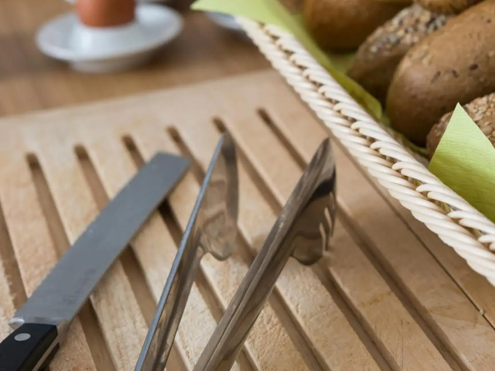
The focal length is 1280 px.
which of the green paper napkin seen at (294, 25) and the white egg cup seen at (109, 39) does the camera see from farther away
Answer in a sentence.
Depth comparison of the green paper napkin seen at (294, 25) and the white egg cup seen at (109, 39): the farther is the white egg cup.
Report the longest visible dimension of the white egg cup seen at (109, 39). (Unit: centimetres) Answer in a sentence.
Taking its longest dimension, the white egg cup seen at (109, 39) measures about 10.8 centimetres.
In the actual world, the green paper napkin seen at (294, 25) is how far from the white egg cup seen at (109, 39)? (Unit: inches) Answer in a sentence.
The distance separating the green paper napkin seen at (294, 25) and the white egg cup seen at (109, 39) is roughly 8.0 inches.
